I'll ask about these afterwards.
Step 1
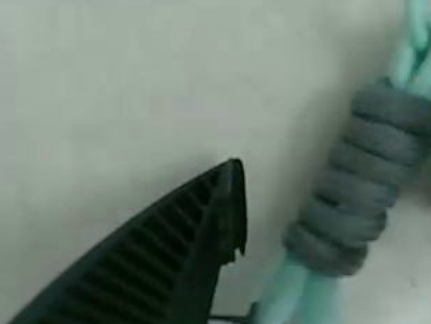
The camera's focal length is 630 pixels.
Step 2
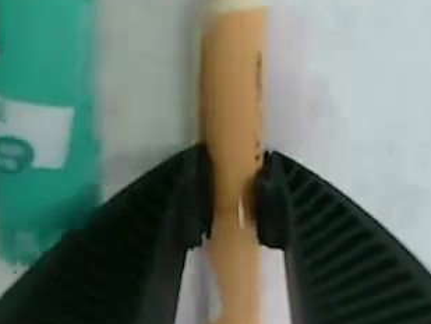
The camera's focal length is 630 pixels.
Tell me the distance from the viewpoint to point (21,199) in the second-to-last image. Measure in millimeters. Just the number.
167
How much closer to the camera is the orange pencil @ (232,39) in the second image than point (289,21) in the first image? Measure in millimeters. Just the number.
28
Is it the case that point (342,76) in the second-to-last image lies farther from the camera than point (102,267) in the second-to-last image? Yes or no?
yes
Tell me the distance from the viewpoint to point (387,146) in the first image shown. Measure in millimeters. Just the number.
131
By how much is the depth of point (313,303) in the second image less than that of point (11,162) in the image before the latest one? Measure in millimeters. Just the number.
71
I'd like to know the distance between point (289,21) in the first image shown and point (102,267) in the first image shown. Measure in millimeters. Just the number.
76
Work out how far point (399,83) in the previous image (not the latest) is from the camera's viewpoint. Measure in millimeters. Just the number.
135
